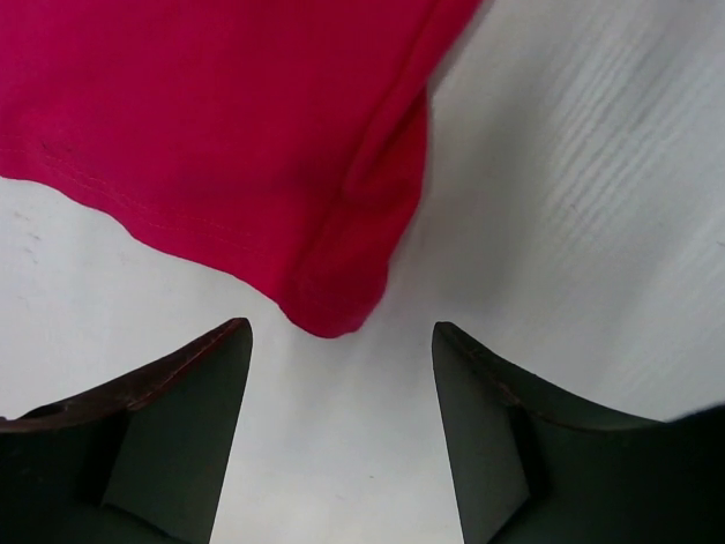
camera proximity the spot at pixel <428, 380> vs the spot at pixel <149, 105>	the spot at pixel <149, 105>
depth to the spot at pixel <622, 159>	4.9 in
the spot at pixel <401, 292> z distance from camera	6.3 in
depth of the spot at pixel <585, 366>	6.1 in
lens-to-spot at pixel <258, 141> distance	5.5 in
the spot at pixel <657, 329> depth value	5.7 in
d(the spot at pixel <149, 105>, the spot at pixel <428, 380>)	5.4 in
